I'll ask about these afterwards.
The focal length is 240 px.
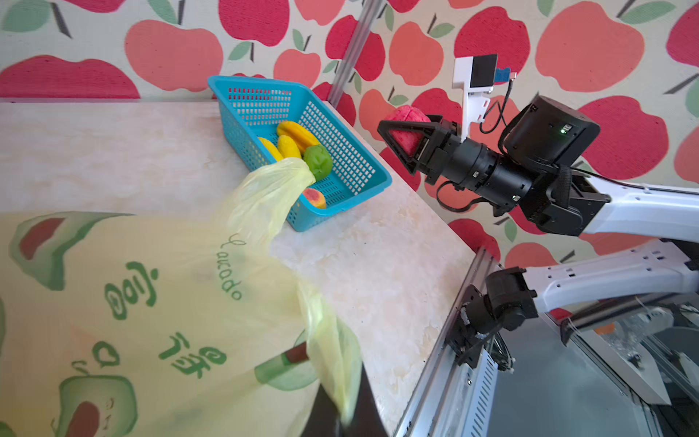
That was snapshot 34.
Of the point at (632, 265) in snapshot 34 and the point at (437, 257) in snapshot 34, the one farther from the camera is the point at (437, 257) in snapshot 34.
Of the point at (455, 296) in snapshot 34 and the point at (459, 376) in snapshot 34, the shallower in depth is the point at (459, 376) in snapshot 34.
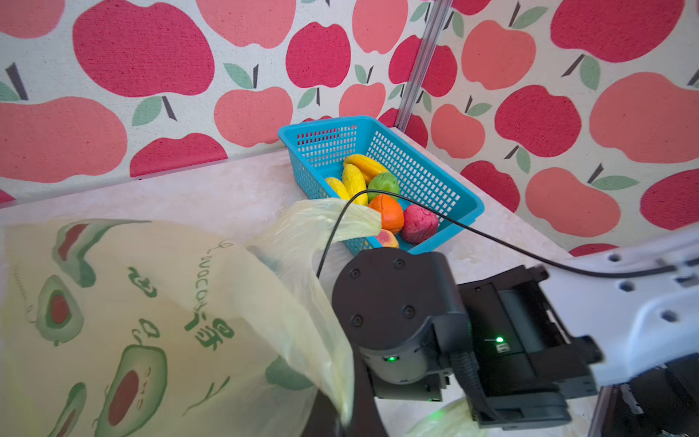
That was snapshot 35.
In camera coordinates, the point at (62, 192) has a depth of 16.9 inches.
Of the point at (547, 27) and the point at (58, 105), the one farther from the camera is the point at (547, 27).
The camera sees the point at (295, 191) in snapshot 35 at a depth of 20.6 inches.
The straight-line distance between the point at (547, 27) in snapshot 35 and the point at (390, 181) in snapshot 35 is 18.9 inches.
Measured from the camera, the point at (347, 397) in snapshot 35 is 2.6 inches away.
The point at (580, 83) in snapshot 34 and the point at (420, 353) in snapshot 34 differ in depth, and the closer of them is the point at (420, 353) in snapshot 34.
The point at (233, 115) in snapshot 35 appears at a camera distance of 21.2 inches.
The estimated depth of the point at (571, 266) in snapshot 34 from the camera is 16.4 inches.
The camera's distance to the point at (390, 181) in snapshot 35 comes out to 19.3 inches.
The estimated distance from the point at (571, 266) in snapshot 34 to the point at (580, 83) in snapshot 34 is 15.7 inches.
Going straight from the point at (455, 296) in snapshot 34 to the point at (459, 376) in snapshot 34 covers 6.7 inches.
